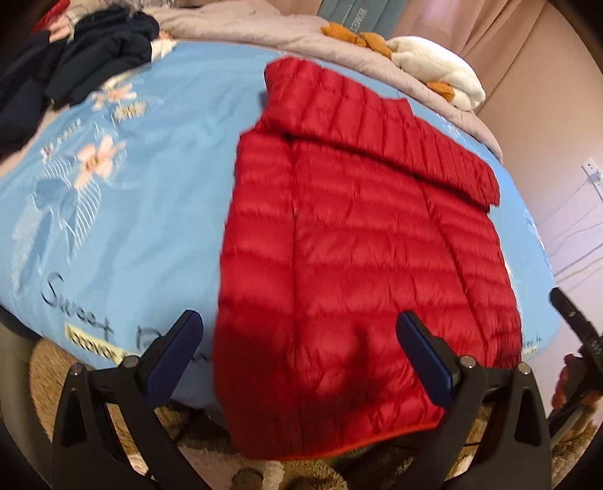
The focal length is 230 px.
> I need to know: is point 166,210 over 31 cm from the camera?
No.
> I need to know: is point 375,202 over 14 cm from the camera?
Yes.
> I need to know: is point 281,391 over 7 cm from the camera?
Yes.
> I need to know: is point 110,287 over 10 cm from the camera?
Yes.
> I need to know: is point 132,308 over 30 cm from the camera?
No.
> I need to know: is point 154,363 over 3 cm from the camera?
Yes.
